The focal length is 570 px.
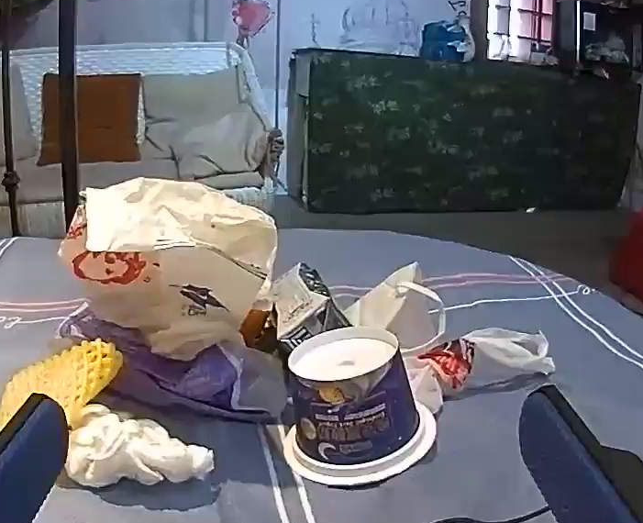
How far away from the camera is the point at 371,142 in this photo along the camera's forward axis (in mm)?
2463

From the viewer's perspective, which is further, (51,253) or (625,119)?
(625,119)

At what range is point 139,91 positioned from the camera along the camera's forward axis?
1866mm

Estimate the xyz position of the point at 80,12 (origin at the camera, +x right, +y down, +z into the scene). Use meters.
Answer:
(-1.154, -1.193, 2.341)

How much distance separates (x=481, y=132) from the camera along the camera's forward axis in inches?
100.37

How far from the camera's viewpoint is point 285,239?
26.48 inches

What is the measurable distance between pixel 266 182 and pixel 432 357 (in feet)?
4.103

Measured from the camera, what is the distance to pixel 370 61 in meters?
2.354

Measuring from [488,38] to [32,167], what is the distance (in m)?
2.338

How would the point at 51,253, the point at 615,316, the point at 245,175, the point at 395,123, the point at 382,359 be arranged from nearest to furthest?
the point at 382,359
the point at 615,316
the point at 51,253
the point at 245,175
the point at 395,123

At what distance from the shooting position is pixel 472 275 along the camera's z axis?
22.62 inches

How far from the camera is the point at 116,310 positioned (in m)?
0.339

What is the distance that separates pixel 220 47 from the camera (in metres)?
1.952

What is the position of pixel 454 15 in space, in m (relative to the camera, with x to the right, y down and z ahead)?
(0.727, -1.311, 2.763)

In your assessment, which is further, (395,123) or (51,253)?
(395,123)

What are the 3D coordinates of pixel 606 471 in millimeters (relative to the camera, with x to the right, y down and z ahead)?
(45, 33, 76)

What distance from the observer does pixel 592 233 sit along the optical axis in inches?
95.46

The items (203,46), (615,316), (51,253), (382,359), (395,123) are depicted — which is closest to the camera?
(382,359)

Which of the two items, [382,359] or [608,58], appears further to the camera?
[608,58]

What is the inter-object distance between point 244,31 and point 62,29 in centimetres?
185.0

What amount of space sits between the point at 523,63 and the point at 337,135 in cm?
109.6

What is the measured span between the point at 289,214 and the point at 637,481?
2.481 metres

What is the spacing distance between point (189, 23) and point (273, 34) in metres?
0.421
